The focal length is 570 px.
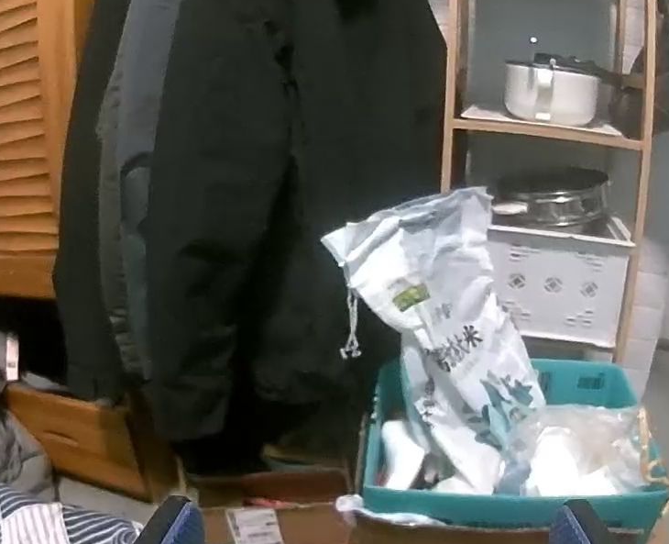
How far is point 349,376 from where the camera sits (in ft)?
2.363

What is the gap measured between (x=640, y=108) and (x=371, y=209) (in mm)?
449

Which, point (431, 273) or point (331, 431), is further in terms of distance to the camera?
point (331, 431)

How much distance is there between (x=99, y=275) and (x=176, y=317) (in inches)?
6.18

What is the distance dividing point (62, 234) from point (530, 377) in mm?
676

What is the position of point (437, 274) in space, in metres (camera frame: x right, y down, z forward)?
(0.120, 0.002, 0.655)

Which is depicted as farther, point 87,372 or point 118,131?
point 87,372

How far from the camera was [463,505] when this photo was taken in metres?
0.542

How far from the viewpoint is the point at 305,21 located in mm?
657

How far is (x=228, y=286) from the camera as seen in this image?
670 millimetres

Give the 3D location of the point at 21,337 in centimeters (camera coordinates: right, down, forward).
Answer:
(-67.6, 11.5, 108.3)

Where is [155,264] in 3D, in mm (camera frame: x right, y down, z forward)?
(-211, -13, 646)

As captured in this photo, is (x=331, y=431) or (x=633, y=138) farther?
(x=331, y=431)

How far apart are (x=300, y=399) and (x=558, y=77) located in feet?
1.921

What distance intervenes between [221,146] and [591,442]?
53.8 cm

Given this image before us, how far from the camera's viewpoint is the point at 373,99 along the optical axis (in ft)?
2.430

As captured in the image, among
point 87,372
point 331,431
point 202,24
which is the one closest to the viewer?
point 202,24

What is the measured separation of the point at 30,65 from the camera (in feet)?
2.425

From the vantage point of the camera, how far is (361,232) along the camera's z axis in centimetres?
60.5

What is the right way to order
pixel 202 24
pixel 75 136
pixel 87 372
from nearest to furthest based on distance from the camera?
pixel 202 24, pixel 75 136, pixel 87 372

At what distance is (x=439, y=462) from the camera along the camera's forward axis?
2.048 ft

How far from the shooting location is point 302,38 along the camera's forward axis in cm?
65.7

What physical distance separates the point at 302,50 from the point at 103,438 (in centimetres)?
74.3
